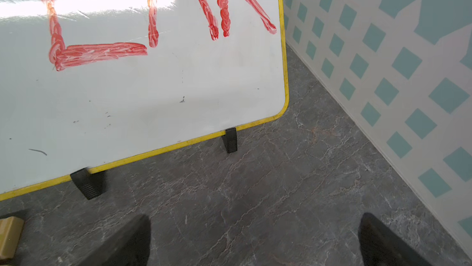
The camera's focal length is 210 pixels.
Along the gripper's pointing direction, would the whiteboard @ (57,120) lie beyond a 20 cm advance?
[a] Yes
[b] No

[b] No

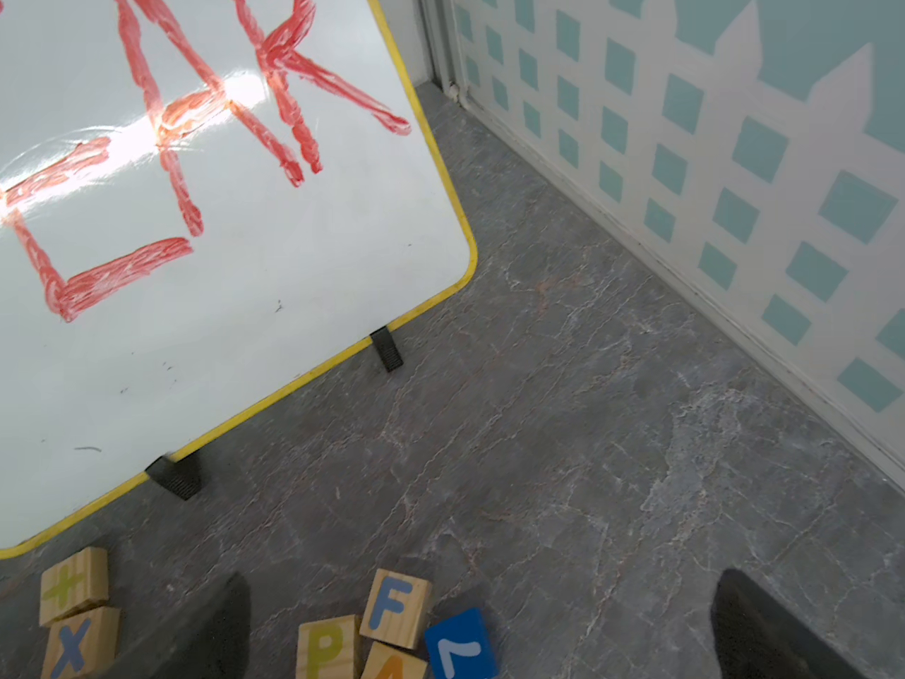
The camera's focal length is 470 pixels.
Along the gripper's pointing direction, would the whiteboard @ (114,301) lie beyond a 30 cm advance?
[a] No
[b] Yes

[a] No

